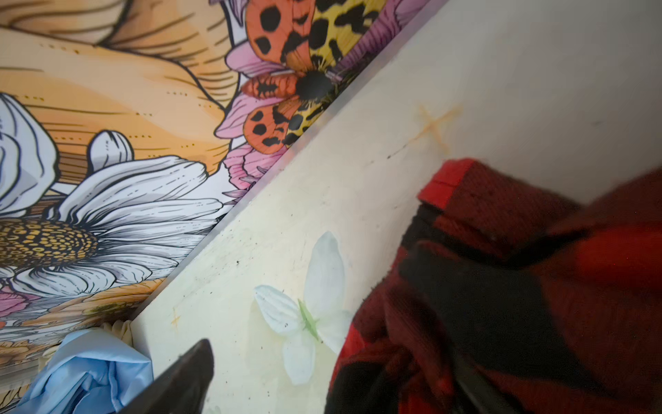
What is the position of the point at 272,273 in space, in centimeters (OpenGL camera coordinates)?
(-4.7, -4.7, -20.7)

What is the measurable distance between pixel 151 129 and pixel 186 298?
23.4 centimetres

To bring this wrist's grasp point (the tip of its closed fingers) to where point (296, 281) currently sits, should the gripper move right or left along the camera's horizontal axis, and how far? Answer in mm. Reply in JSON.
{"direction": "left", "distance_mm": 22}

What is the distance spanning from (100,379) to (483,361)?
56.4 cm

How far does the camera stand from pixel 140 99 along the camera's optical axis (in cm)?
13.9

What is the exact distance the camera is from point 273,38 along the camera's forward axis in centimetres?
13.8

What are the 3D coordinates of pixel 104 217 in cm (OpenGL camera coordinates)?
(-20.2, 0.0, -21.3)

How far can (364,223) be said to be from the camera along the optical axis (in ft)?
0.501

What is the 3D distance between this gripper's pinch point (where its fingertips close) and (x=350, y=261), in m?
0.070

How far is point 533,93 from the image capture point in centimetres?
10.4

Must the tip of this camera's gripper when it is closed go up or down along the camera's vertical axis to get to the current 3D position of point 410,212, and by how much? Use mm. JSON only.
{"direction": "up", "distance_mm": 53}

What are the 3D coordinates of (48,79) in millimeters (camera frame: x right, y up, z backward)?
(-137, 64, -115)

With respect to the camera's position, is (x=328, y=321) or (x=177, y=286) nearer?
(x=328, y=321)

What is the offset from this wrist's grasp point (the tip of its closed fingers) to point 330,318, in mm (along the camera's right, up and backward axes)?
(5, -18, -73)

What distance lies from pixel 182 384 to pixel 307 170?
0.143m

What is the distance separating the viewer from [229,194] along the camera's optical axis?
0.253m

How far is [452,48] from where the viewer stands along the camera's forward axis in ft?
0.408

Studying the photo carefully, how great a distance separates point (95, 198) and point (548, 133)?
299 millimetres

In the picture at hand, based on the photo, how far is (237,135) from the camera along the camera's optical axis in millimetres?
189

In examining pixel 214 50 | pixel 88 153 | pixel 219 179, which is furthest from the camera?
pixel 219 179

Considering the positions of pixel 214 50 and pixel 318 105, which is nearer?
pixel 214 50

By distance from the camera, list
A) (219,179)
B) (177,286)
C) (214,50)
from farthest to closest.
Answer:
1. (177,286)
2. (219,179)
3. (214,50)

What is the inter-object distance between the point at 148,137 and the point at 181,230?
145mm

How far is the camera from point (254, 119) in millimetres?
182

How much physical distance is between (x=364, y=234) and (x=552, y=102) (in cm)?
10.6

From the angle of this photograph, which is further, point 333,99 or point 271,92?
point 333,99

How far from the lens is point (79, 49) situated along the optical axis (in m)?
0.110
